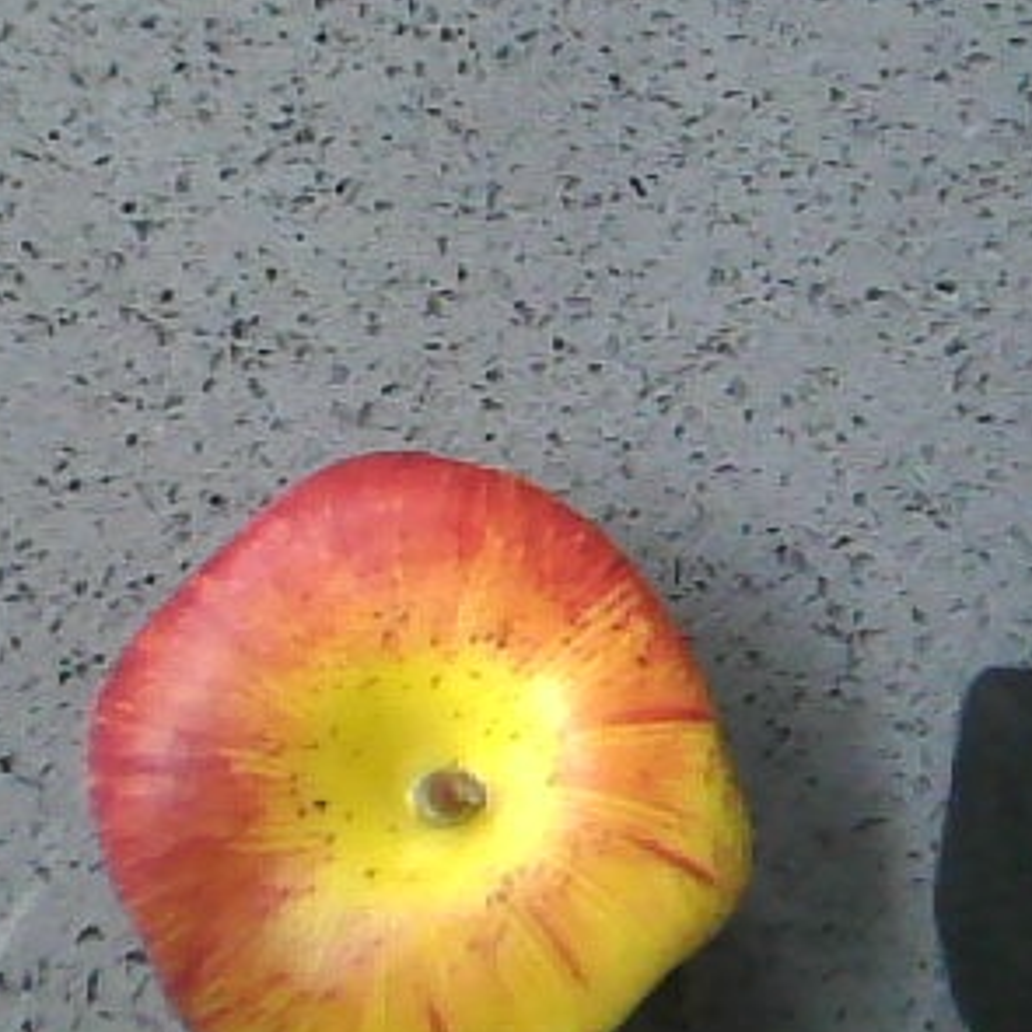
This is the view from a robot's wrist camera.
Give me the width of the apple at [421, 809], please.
2.4 inches.
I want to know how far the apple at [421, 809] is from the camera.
6.6 inches.
